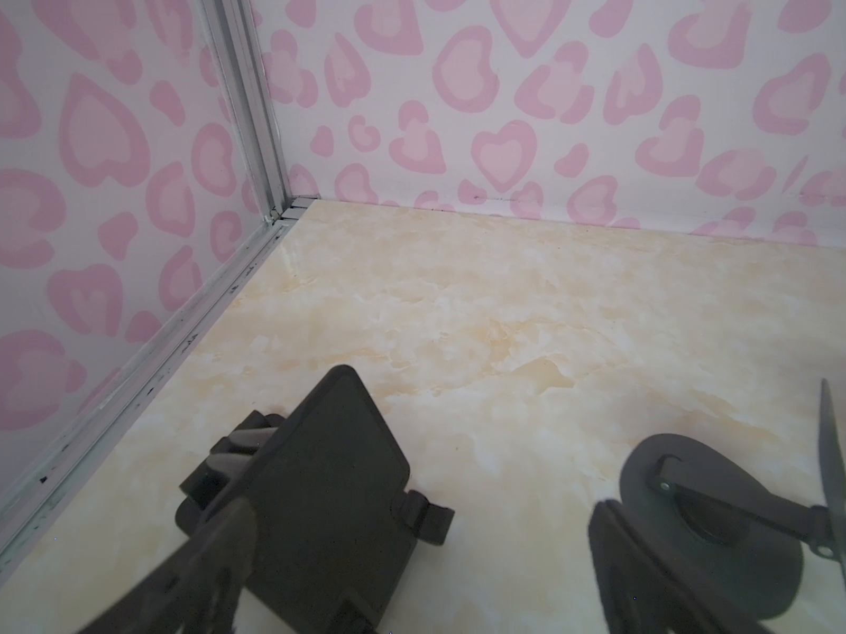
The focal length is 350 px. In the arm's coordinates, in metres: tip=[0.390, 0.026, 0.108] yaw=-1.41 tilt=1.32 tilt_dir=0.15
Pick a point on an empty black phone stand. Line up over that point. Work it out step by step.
Empty black phone stand: pixel (322, 482)
Going straight down, the gripper lands at: (414, 618)
Offset right in the picture ≈ -0.034 m
Offset up in the picture ≈ 0.023 m
Picture right, in the arm's axes = (cos(yaw), sin(yaw)) = (cos(-1.41), sin(-1.41)) = (0.160, -0.987)
Picture up, in the arm's axes = (-sin(yaw), cos(yaw)) = (0.987, 0.160)
Move = offset right × picture right + offset up × picture up = -0.034 × (0.160, -0.987) + 0.023 × (0.987, 0.160) = (0.017, 0.037) m
Target = tip + move = (0.390, 0.026) + (0.017, 0.037) = (0.407, 0.063) m
Distance to move = √(0.017² + 0.037²) = 0.041 m
Lined up to begin with (within 0.02 m)? 0.041 ≥ 0.02, so no
